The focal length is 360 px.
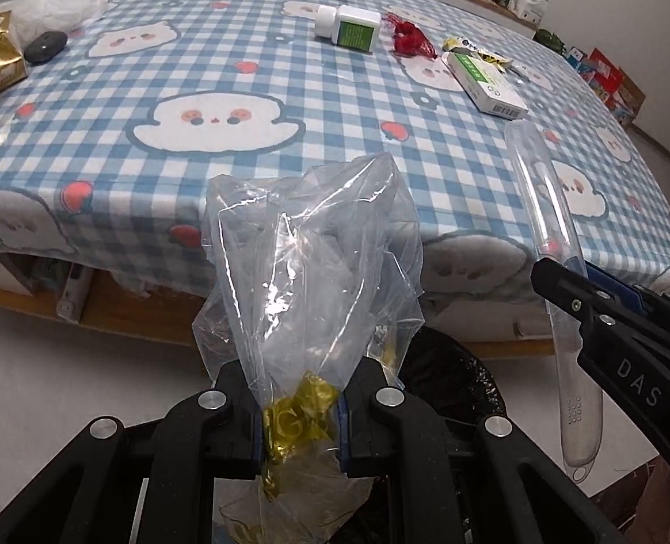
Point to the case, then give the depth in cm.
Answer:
(568, 370), 15.2 cm

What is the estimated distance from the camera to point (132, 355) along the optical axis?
1.794 feet

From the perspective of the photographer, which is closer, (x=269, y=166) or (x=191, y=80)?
(x=269, y=166)

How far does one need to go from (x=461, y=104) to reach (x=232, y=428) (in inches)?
13.73

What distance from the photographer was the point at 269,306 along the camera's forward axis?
0.090 m

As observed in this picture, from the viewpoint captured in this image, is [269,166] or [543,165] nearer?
[543,165]

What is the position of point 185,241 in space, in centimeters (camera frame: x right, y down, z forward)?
(-9.2, -1.8, 20.5)

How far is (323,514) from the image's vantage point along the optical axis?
0.097m

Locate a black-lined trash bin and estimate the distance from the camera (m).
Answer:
(452, 378), 0.425 m

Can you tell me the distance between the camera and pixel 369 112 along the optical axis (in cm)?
26.7

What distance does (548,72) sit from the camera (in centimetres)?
48.1

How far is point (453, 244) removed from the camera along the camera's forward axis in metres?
0.224

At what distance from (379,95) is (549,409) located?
77.3 cm

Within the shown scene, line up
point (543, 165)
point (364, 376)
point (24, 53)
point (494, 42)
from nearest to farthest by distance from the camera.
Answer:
point (364, 376) < point (543, 165) < point (24, 53) < point (494, 42)

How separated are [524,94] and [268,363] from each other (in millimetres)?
472

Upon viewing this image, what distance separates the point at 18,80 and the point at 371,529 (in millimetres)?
636

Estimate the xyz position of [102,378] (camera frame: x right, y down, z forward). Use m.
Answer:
(-0.406, 0.199, 0.511)

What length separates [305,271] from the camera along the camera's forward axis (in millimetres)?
94

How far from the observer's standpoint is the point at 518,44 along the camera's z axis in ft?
1.721
